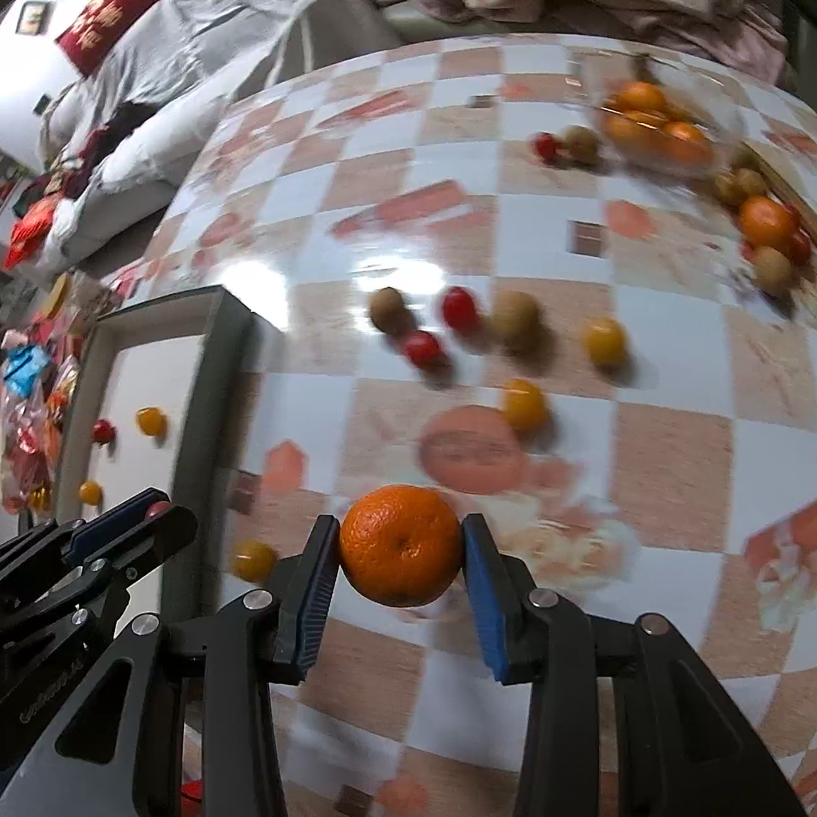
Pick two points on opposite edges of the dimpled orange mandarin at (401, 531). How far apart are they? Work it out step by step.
Physical size ~ 3.7 cm
Opposite edges: (401, 484), (401, 608)
Size in pixels = 608 - 484 = 124 px
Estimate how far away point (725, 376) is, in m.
0.14
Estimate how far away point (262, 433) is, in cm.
22.0
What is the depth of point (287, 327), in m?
0.23
